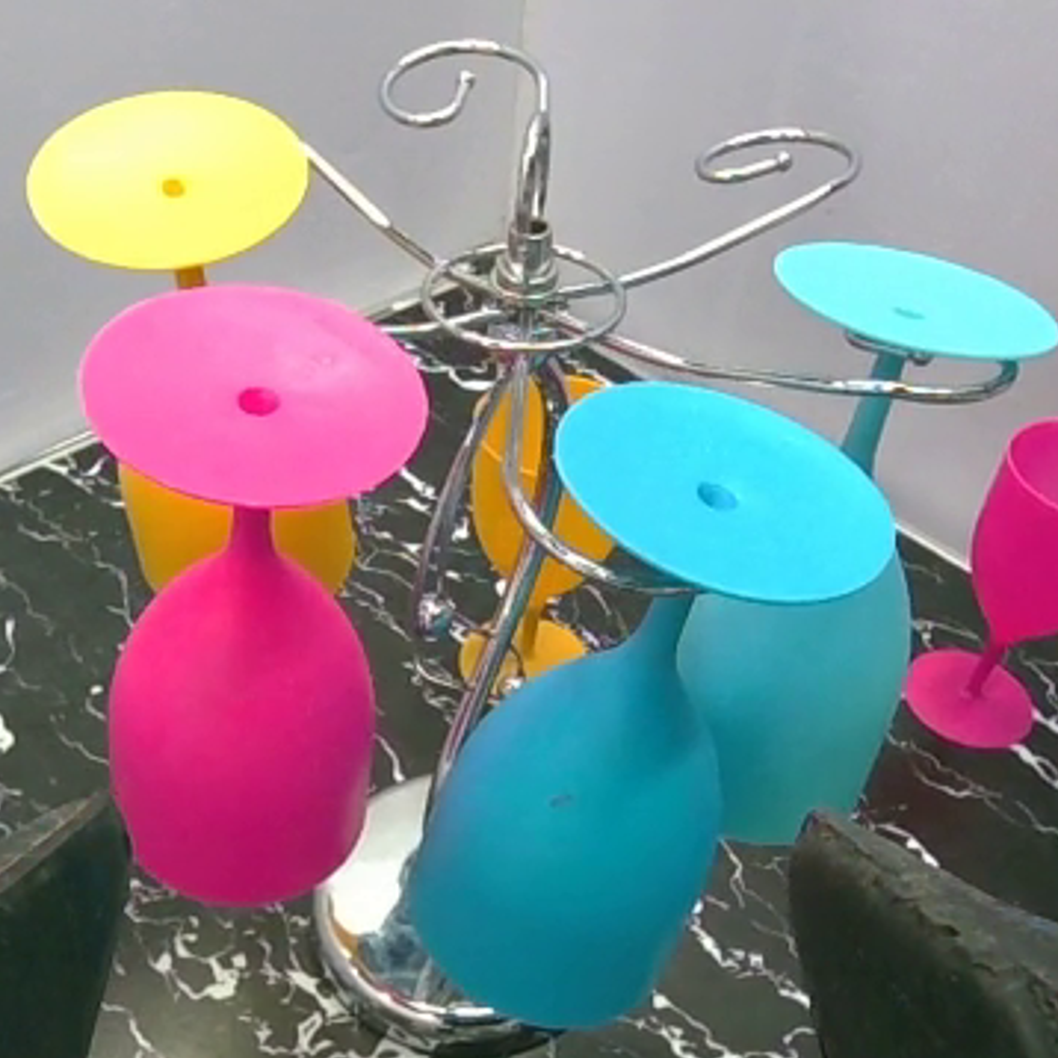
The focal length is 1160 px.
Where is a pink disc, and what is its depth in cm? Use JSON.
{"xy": [261, 397], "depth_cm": 26.1}
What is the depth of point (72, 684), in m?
0.63
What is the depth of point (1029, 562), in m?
0.55
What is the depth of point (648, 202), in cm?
85.6
